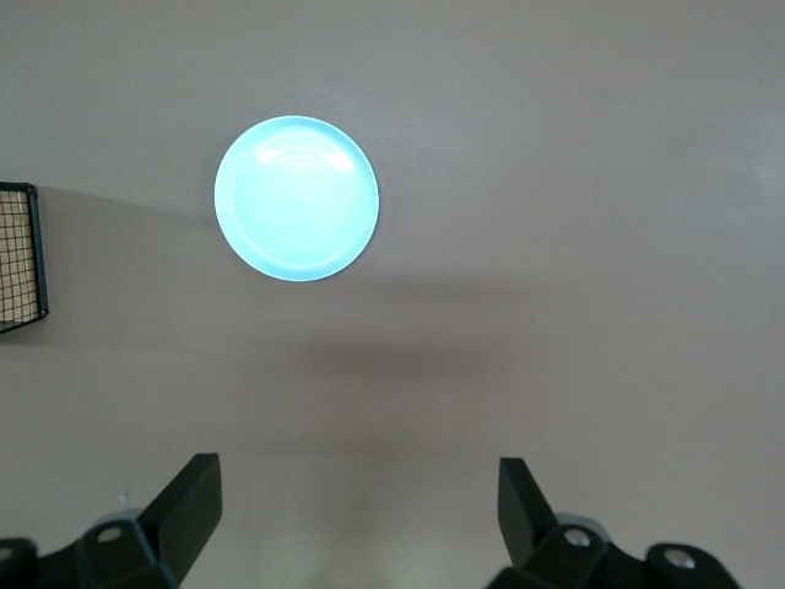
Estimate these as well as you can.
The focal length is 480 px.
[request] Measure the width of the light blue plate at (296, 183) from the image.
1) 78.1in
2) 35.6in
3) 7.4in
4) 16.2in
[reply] 3)
